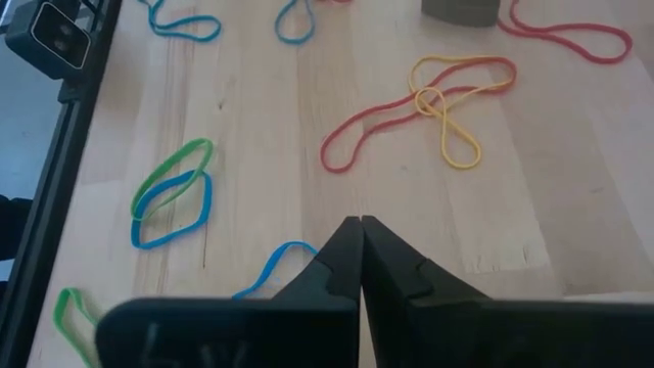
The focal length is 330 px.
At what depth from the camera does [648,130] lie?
0.200 meters

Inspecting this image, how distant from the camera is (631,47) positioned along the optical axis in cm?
22.2

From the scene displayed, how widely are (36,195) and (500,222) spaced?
1.104ft

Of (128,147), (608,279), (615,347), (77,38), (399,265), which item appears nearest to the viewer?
(615,347)

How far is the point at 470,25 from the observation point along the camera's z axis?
0.828 ft

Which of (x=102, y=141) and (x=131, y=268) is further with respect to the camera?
(x=102, y=141)

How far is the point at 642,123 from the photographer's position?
0.203 meters

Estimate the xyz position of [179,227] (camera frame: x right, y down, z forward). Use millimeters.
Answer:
(-101, 31, 229)

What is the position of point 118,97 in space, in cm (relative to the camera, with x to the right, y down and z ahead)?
(-18.3, -7.5, 29.1)

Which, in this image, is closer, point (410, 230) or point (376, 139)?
point (410, 230)

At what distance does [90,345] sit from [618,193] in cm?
33.1

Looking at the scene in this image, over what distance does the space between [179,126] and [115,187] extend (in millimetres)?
66

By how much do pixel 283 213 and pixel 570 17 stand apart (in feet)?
0.829

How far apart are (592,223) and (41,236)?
364mm

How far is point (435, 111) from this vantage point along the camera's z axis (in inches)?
9.01

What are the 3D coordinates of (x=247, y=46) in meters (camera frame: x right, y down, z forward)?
(-0.067, -0.118, 0.287)

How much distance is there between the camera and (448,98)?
0.765 ft

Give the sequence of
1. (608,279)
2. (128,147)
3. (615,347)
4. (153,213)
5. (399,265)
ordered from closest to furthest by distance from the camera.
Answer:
(615,347), (399,265), (608,279), (153,213), (128,147)

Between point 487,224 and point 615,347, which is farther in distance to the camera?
point 487,224

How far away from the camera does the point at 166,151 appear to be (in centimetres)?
25.8

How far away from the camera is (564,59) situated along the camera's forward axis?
22.9 centimetres

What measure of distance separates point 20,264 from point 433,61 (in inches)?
13.12

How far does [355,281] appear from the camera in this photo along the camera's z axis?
66 mm
